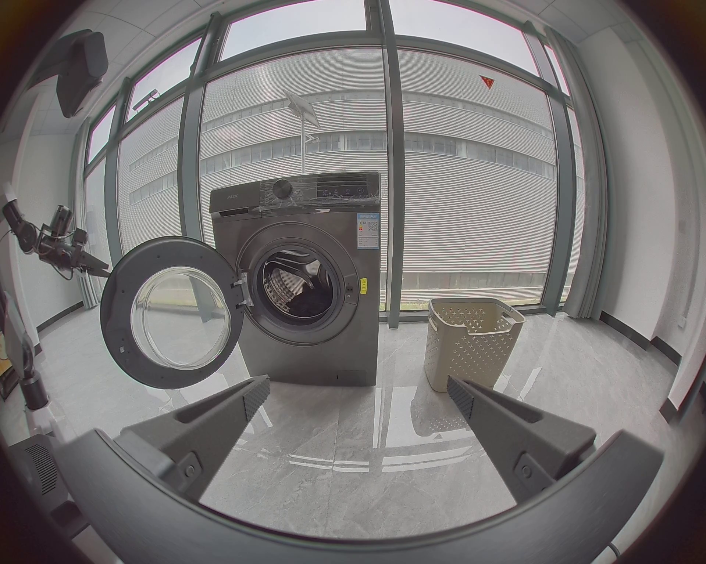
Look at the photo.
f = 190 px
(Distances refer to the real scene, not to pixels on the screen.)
how far between pixel <392, 433> and pixel <459, 188>
Roughly 1.356 m
Estimate depth: pixel <448, 218>.
Roughly 1.125 m
By how much does the camera's distance to pixel <316, 163> exceed its distance to pixel <282, 203>?
Roughly 0.543 m
From the camera, how far is pixel <459, 188>?
Roughly 1.062 m
Of the two, pixel <400, 214> and pixel <345, 225>, which one is farther back?
Pixel <400, 214>
Please report the distance between the lens and pixel <392, 433>.
Roughly 0.558 m
How far apart are pixel <282, 203> and pixel <448, 218> in real space, point to point?
Roughly 1.029 m
What's the spatial distance between pixel <316, 163> and pixel <400, 214>?
Roughly 0.612 m
